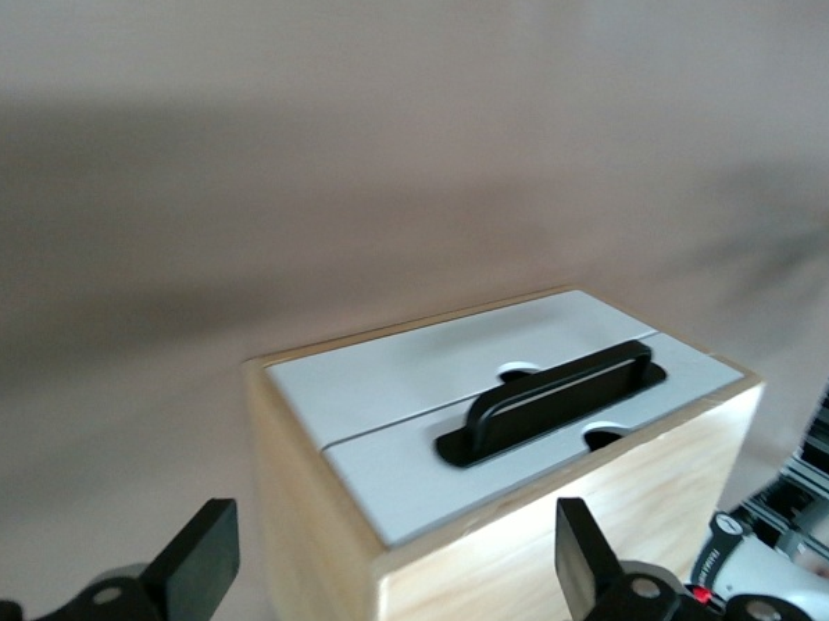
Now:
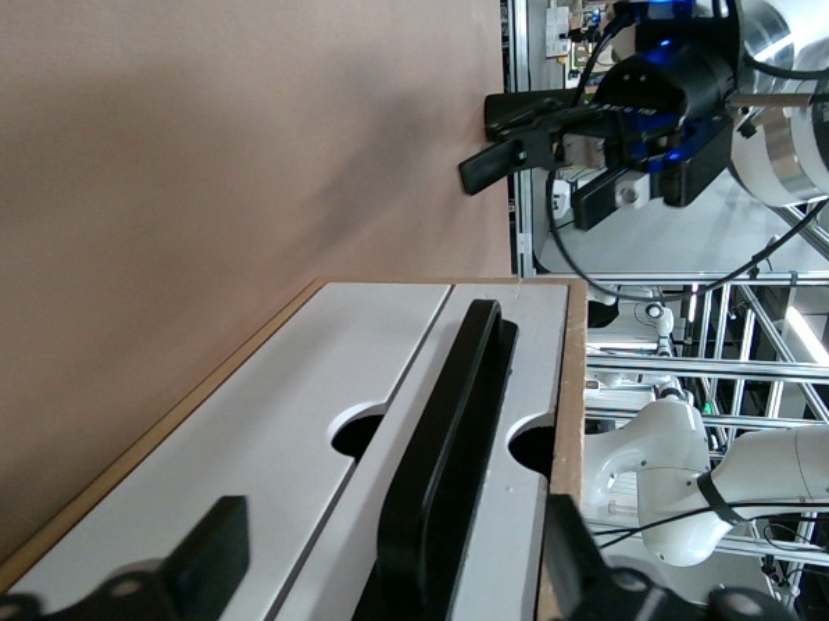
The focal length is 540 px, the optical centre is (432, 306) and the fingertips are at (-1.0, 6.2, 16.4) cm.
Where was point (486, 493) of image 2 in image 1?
[549, 438]
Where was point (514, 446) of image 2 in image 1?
[592, 434]
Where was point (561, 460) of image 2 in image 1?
[607, 450]
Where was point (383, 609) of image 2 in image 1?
[460, 441]
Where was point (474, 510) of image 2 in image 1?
[532, 438]
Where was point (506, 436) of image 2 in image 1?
[588, 425]
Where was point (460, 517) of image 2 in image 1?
[521, 435]
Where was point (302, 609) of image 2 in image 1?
[429, 420]
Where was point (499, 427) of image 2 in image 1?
[590, 418]
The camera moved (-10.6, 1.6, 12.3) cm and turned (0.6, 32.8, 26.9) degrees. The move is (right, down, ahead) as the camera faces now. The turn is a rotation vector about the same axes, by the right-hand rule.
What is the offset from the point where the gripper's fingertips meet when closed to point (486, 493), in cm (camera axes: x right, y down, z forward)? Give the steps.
In image 1: (549, 438)
Lens distortion: small
Without the rotation = (549, 438) rotated by (-0.6, -32.8, -26.9) degrees = (293, 451)
Shift in x = 293 − 486 = -193 px
Pixels from centre = 293 − 432 = -139 px
Depth = (focal length × move right − pixels from centre × move ahead) / shift = (540 × (-10.6) − (-139) × 12.3) / (-193) = (-5724 − (-1709.7)) / (-193) = -4014.3 / (-193) = 20.8 cm
Right of the camera = (x − centre x) × depth / focal length = (486 − 432) × 20.8 / 540 = 2.1 cm
Down from the camera = (y − centre y) × depth / focal length = (493 − 306) × 20.8 / 540 = 7.2 cm
From the fingertips = (right, down, depth) − fingertips = (2.1, 7.2, 20.8) − (-1.0, 6.2, 16.4) = (3.1, 1.0, 4.4) cm
Between the fingers? no
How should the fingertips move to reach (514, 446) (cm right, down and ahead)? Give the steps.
In image 1: (592, 434)
Lens distortion: small
Without the rotation = (592, 434) rotated by (-0.6, -32.8, -26.9) degrees = (328, 424)
Shift in x = 328 − 514 = -186 px
Pixels from centre = 328 − 432 = -104 px
Depth = (focal length × move right − pixels from centre × move ahead) / shift = (540 × (-10.6) − (-104) × 12.3) / (-186) = (-5724 − (-1279.2)) / (-186) = -4444.8 / (-186) = 23.9 cm
Right of the camera = (x − centre x) × depth / focal length = (514 − 432) × 23.9 / 540 = 3.6 cm
Down from the camera = (y − centre y) × depth / focal length = (446 − 306) × 23.9 / 540 = 6.2 cm
From the fingertips = (right, down, depth) − fingertips = (3.6, 6.2, 23.9) − (-1.0, 6.2, 16.4) = (4.6, 0.0, 7.5) cm
Between the fingers? no
